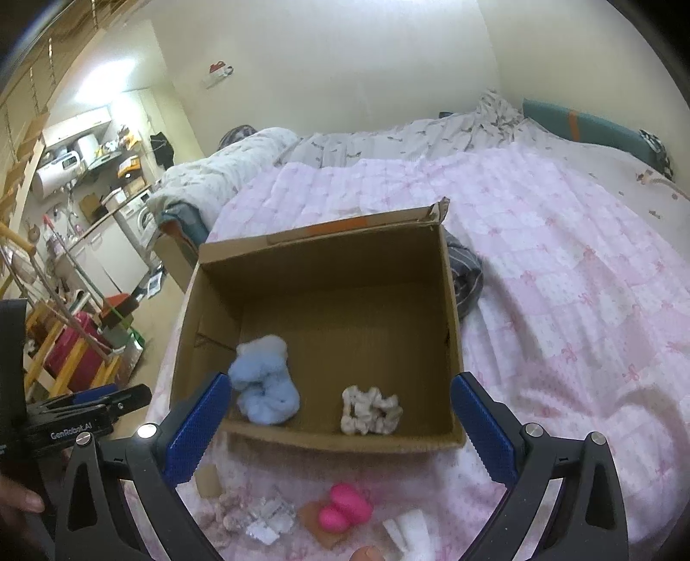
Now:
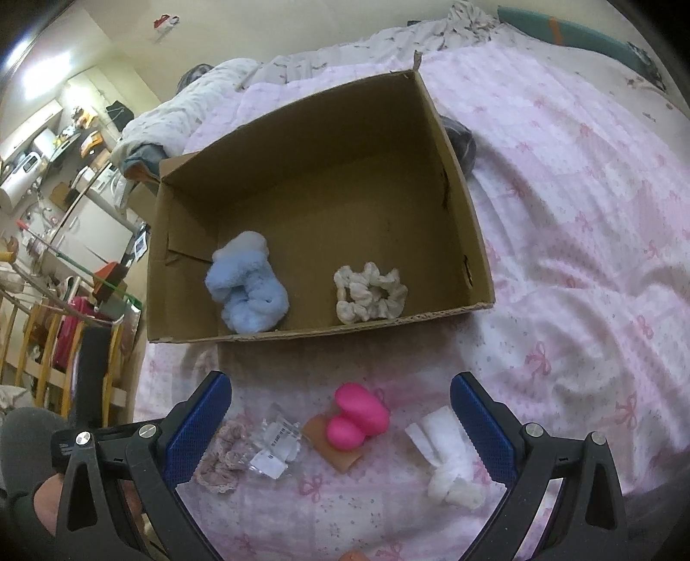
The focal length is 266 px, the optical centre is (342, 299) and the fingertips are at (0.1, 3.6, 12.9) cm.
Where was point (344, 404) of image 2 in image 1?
[335, 497]
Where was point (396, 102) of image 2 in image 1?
[418, 248]
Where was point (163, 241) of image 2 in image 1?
[194, 325]
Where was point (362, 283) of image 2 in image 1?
[366, 404]
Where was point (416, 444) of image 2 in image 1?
[390, 534]
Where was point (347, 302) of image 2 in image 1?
[351, 417]
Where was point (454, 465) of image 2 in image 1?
[419, 552]
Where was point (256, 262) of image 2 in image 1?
[277, 366]
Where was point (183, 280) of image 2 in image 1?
[207, 362]
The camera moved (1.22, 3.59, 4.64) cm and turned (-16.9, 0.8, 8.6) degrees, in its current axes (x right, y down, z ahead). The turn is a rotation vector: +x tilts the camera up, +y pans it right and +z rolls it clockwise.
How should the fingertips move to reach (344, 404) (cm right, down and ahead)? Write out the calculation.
Same point in image 1: (335, 497)
Lens distortion: too large to triangulate
Depth by eye ≈ 16.2 cm
Right of the camera ≈ 0.1 cm
Down from the camera ≈ 6.8 cm
Offset = (right, down, depth) - fingertips = (0.1, 6.8, 16.2) - (0.1, 3.6, 12.9) = (0.0, 3.2, 3.3) cm
Would closing now pinch that exact spot? no
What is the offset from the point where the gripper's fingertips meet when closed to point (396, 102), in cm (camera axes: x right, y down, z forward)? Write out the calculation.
Same point in image 1: (418, 248)
Lens distortion: too large to triangulate
Depth by eye ≈ 17.6 cm
Right of the camera ≈ 4.6 cm
Down from the camera ≈ -16.7 cm
Offset = (right, down, depth) - fingertips = (4.6, -16.7, 17.6) - (0.1, 3.6, 12.9) = (4.5, -20.3, 4.7) cm
Would closing now pinch that exact spot? no
